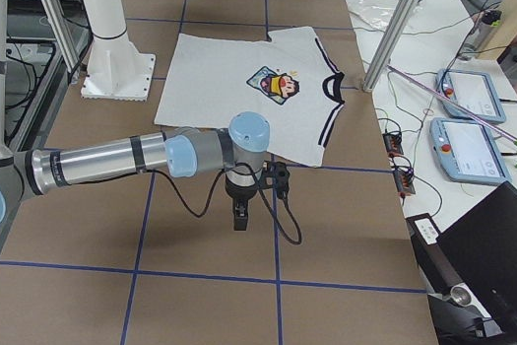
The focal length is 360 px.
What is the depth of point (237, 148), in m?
0.655
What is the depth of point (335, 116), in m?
1.360
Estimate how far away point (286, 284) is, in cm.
100.2
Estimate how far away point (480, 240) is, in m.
0.878
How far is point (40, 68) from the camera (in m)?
2.606
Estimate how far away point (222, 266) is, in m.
1.031
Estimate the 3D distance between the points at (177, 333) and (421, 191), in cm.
98.3
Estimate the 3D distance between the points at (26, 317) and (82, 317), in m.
0.148
